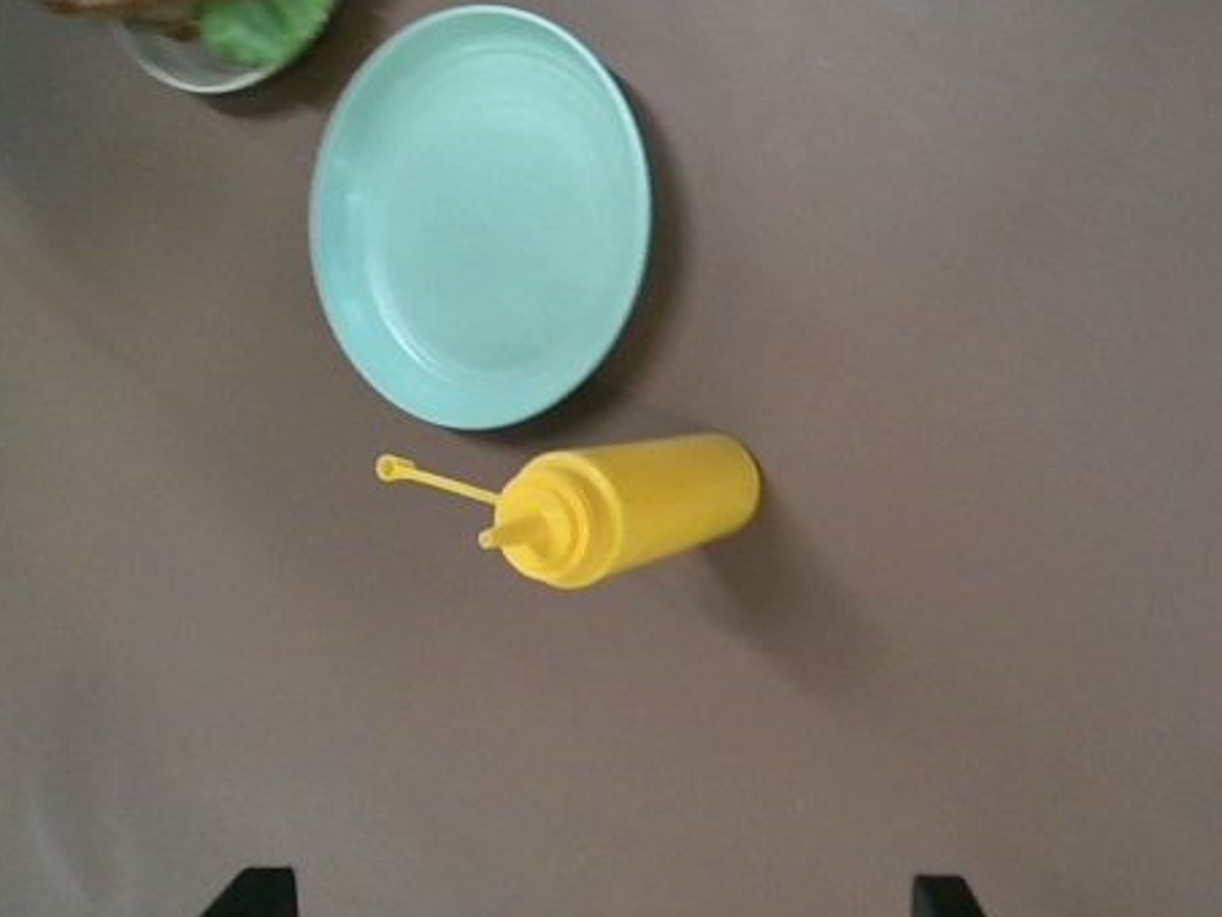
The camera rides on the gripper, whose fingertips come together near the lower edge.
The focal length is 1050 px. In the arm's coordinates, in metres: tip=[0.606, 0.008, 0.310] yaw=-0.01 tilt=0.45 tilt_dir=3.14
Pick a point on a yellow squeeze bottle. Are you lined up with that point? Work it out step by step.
Yellow squeeze bottle: pixel (588, 512)
Spot straight below the gripper: (965, 576)
Gap right in the image ~ -0.097 m
Gap up in the image ~ 0.039 m
Image right, in the arm's axes = (cos(yaw), sin(yaw)) = (cos(-0.01), sin(-0.01)) = (1.000, -0.010)
Image up, in the arm's axes = (-sin(yaw), cos(yaw)) = (0.010, 1.000)
Move = gap right * image right + gap up * image up = -0.097 * (1.000, -0.010) + 0.039 * (0.010, 1.000) = (-0.097, 0.040) m
Target = tip + move = (0.606, 0.008) + (-0.097, 0.040) = (0.509, 0.048) m
Distance to move = sqrt((-0.097)**2 + 0.040**2) = 0.105 m
Lined up (within 0.02 m)? 0.105 >= 0.02, so no
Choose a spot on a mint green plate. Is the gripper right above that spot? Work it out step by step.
Mint green plate: pixel (479, 198)
Spot straight below the gripper: (965, 576)
Gap right in the image ~ -0.242 m
Gap up in the image ~ 0.175 m
Image right, in the arm's axes = (cos(yaw), sin(yaw)) = (cos(-0.01), sin(-0.01)) = (1.000, -0.010)
Image up, in the arm's axes = (-sin(yaw), cos(yaw)) = (0.010, 1.000)
Move = gap right * image right + gap up * image up = -0.242 * (1.000, -0.010) + 0.175 * (0.010, 1.000) = (-0.240, 0.177) m
Target = tip + move = (0.606, 0.008) + (-0.240, 0.177) = (0.366, 0.185) m
Distance to move = sqrt((-0.240)**2 + 0.177**2) = 0.298 m
Lined up (within 0.02 m)? 0.298 >= 0.02, so no
